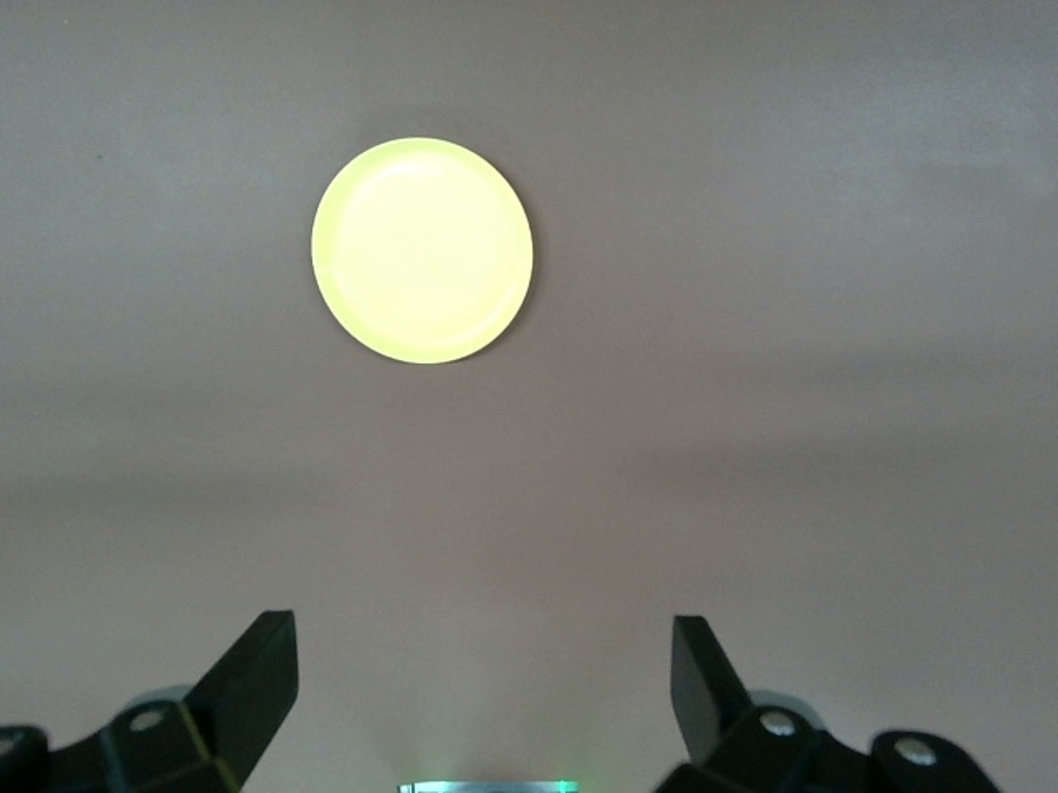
(1) In the real world, how wide is the yellow plate?
Solution: 7.2 in
